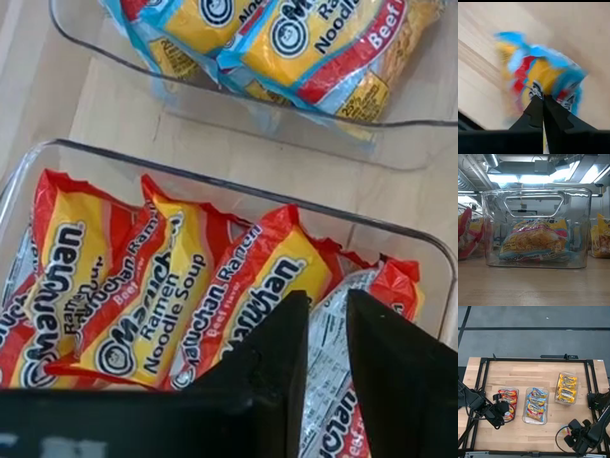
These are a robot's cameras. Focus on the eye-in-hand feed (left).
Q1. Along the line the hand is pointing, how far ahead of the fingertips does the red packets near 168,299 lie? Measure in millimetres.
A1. 100 millimetres

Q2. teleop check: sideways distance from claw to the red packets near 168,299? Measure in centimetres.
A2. 7.4 centimetres to the left

